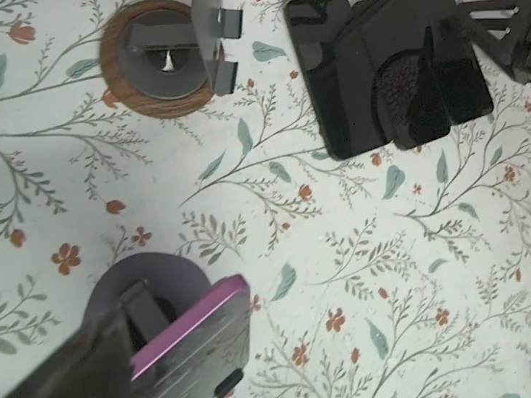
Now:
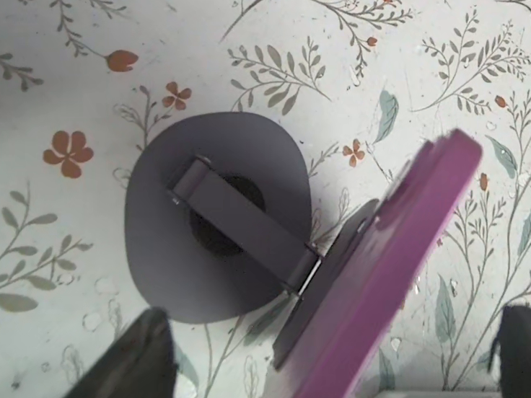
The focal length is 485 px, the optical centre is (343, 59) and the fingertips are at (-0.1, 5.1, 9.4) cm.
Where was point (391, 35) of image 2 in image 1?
[302, 224]
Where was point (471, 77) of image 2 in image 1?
[361, 268]
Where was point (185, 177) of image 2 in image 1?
[129, 290]
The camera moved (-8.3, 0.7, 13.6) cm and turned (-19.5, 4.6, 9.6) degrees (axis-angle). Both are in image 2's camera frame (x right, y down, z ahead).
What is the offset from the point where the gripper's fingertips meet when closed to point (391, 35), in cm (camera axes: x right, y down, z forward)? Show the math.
Same point in image 1: (302, 224)
Lens distortion: small
Corrected for the turn = (302, 224) rotated by (19.5, -4.6, -9.6) degrees = (279, 62)
Parallax in x = 279 - 391 = -112 px
Pixels from centre = 279 - 343 = -64 px
Depth = (focal length · move right - pixels from centre · move ahead) / parallax = (485 · (-8.3) - (-64) · 13.6) / (-112) = (-4025.5 - (-870.4)) / (-112) = -3155.1 / (-112) = 28.2 cm
Right of the camera = (x - centre x) · depth / focal length = (391 - 343) · 28.2 / 485 = 2.8 cm
Down from the camera = (y - centre y) · depth / focal length = (35 - 59) · 28.2 / 485 = -1.4 cm
From the fingertips = (right, down, depth) - fingertips = (2.8, -1.4, 28.2) - (-0.1, 5.1, 9.4) = (2.9, -6.5, 18.8) cm
Would the fingertips close on that exact spot? no
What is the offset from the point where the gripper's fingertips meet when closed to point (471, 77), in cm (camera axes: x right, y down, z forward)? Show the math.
Same point in image 1: (361, 268)
Lens distortion: small
Corrected for the turn = (361, 268) rotated by (19.5, -4.6, -9.6) degrees = (341, 90)
Parallax in x = 341 - 471 = -130 px
Pixels from centre = 341 - 343 = -2 px
Depth = (focal length · move right - pixels from centre · move ahead) / parallax = (485 · (-8.3) - (-2) · 13.6) / (-130) = (-4025.5 - (-27.2)) / (-130) = -3998.3 / (-130) = 30.8 cm
Right of the camera = (x - centre x) · depth / focal length = (471 - 343) · 30.8 / 485 = 8.1 cm
Down from the camera = (y - centre y) · depth / focal length = (77 - 59) · 30.8 / 485 = 1.1 cm
From the fingertips = (right, down, depth) - fingertips = (8.1, 1.1, 30.8) - (-0.1, 5.1, 9.4) = (8.2, -4.0, 21.4) cm
Would the fingertips close on that exact spot? no
